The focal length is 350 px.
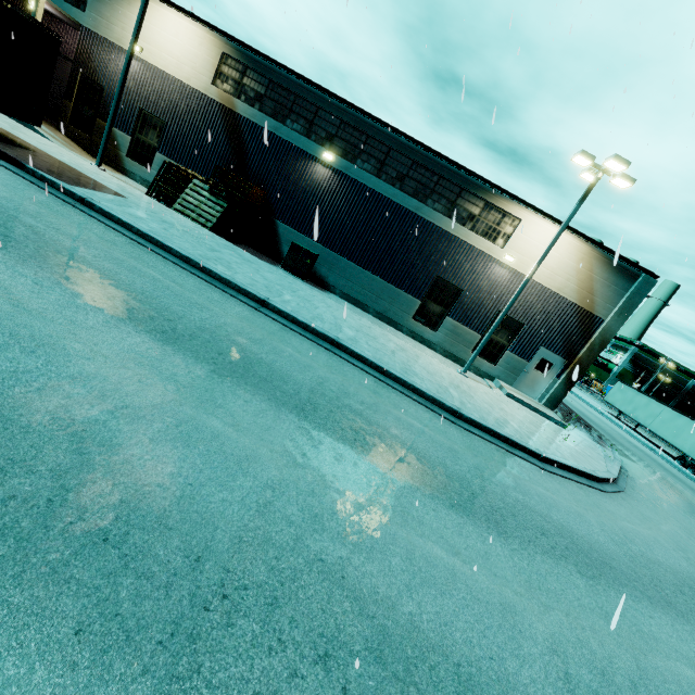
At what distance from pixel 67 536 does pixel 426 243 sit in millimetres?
16831

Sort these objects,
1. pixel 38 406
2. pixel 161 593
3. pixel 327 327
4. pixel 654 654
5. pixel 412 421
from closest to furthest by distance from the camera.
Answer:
1. pixel 161 593
2. pixel 38 406
3. pixel 654 654
4. pixel 412 421
5. pixel 327 327

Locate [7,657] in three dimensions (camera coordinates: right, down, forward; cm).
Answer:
(-193, 176, 197)

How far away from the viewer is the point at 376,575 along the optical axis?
12.4ft

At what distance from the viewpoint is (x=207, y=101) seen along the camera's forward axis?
1684cm

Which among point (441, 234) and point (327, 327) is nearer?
point (327, 327)

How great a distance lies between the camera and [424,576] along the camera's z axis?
4117 millimetres

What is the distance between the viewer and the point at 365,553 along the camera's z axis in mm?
3965

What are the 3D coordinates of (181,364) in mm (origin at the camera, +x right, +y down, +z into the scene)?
(-2599, 264, 5453)

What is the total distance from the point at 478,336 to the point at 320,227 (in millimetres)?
9671

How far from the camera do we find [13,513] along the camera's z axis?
2598mm

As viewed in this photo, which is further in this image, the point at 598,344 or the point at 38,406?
the point at 598,344

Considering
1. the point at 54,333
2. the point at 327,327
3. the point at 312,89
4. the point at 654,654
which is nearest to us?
the point at 54,333

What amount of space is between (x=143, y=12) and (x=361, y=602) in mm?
21770

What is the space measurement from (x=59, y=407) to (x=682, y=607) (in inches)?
439

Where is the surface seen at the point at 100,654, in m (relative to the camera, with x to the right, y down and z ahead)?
(-1.54, 1.91, 2.17)

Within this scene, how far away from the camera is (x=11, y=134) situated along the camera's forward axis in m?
12.5

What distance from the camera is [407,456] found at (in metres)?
6.55

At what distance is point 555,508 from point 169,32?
24263 mm

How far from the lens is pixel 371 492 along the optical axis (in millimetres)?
5020

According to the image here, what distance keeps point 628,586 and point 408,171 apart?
16.4 metres

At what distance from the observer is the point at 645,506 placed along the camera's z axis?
40.2 ft

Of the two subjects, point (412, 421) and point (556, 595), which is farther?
point (412, 421)
